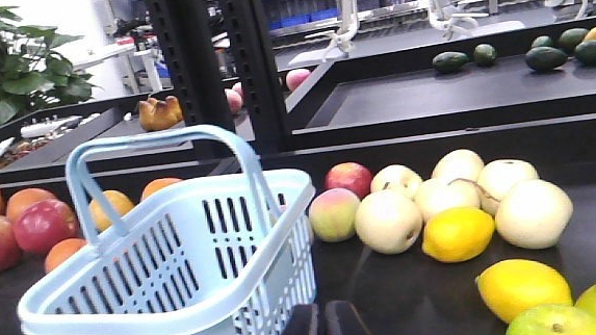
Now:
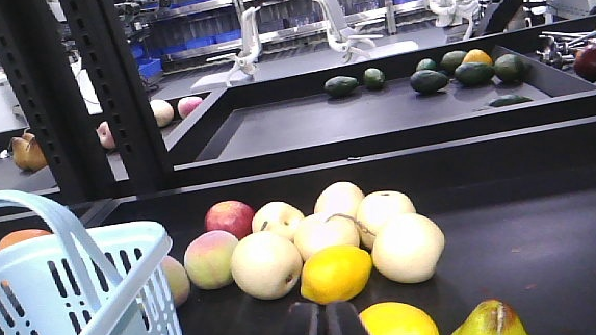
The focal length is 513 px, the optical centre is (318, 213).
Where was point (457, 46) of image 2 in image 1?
[577, 23]
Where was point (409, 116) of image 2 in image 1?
[525, 91]
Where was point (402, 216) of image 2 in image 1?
[530, 182]
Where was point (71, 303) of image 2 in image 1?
[218, 239]
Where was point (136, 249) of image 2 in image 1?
[280, 194]
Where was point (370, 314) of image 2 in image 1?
[500, 269]
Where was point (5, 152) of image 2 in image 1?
[129, 115]
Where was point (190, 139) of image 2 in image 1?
[302, 108]
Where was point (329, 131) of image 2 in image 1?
[440, 104]
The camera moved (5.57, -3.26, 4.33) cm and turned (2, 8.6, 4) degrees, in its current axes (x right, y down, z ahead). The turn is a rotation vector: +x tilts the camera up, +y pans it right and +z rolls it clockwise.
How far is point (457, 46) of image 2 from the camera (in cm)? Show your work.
Match in image 1: (577, 23)
Lens distortion: small
Without the rotation = (577, 23) rotated by (-2, -8.6, -4) degrees = (472, 40)
Shift in x = 472 - 457 = 15 px
Pixels from centre = 472 - 318 = 154 px
Depth = (focal length * move right - pixels from centre * move ahead) / shift = (513 * 5.57 - 154 * 4.33) / 15 = (2857.41 - 666.82) / 15 = 2190.59 / 15 = 146.0 cm
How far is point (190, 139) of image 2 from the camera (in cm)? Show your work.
Match in image 1: (302, 108)
Lens distortion: small
Without the rotation = (302, 108) rotated by (-2, -8.6, -4) degrees = (218, 129)
Shift in x = 218 - 190 = 28 px
Pixels from centre = 218 - 318 = -100 px
Depth = (focal length * move right - pixels from centre * move ahead) / shift = (513 * 5.57 - (-100) * 4.33) / 28 = (2857.41 - (-433)) / 28 = 3290.41 / 28 = 117.5 cm
